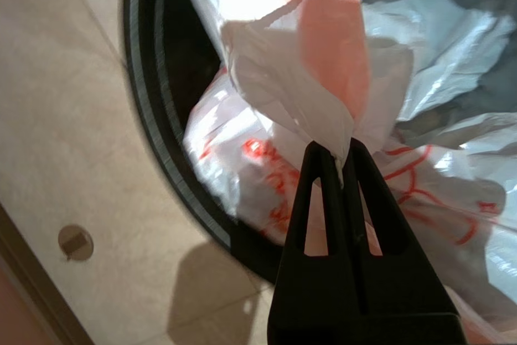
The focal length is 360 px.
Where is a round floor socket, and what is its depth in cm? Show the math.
Position in the image: (74, 237)
Edges: (67, 225), (84, 260)
Span in pixels = √((84 - 67)² + (260 - 225)²) = 39 px
Actual span ≈ 5.9 cm
Distance = focal length × actual span / span in pixels = 360 × 5.9 / 39 = 54.5 cm
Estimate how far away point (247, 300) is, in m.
0.503
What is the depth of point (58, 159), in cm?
50.6
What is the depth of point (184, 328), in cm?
53.3
